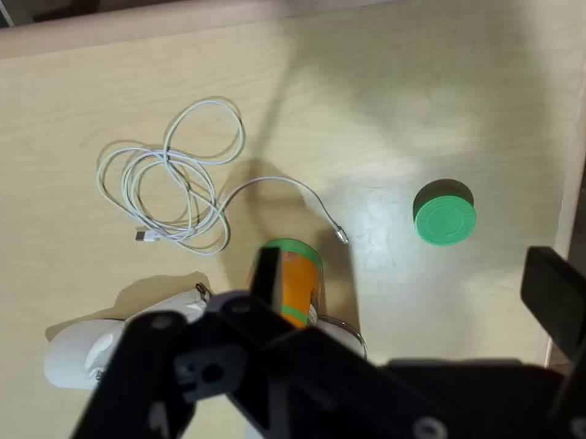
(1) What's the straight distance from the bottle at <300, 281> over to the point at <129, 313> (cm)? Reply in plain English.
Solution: The vector from the bottle at <300, 281> to the point at <129, 313> has a length of 30.0 centimetres.
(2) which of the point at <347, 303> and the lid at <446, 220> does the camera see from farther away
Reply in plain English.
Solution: Out of the point at <347, 303> and the lid at <446, 220>, the one further from the camera is the point at <347, 303>.
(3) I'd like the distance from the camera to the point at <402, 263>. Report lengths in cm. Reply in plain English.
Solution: The estimated depth of the point at <402, 263> from the camera is 56.7 centimetres.
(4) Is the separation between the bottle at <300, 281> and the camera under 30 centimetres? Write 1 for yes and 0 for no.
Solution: 0
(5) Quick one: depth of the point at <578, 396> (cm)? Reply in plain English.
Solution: The depth of the point at <578, 396> is 7.3 centimetres.
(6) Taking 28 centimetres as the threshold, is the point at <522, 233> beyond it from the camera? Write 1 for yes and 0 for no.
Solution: 1
